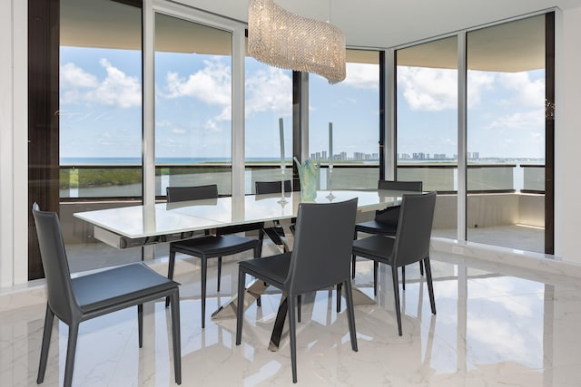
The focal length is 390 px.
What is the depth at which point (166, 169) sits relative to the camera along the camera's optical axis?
3.93m

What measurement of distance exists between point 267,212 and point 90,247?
1992mm

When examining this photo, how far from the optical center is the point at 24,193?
3012mm

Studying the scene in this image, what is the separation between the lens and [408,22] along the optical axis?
4266 millimetres

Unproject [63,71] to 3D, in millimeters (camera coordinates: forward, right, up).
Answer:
(3182, -1860, 1003)

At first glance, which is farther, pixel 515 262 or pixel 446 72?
pixel 446 72

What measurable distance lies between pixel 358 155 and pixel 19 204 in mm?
3949

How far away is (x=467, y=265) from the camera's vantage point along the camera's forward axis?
4.11 metres

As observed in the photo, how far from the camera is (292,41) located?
2885 millimetres

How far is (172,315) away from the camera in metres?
1.83

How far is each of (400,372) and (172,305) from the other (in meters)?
1.21

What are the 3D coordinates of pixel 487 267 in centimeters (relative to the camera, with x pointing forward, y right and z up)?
(399, 203, -76)

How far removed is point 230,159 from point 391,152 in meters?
2.36

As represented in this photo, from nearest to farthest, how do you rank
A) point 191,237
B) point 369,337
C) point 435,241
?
point 191,237, point 369,337, point 435,241

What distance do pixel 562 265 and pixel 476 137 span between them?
1.68 meters

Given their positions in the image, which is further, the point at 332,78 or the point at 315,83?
the point at 315,83

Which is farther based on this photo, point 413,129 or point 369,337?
point 413,129

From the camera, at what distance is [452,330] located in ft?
8.25

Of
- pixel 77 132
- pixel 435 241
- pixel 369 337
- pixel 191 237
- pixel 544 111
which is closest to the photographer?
pixel 191 237

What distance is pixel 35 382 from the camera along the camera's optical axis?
1883mm

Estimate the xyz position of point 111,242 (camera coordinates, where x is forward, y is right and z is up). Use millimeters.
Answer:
(1814, -837, -229)

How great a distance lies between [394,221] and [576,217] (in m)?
1.73

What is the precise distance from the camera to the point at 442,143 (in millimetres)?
5008
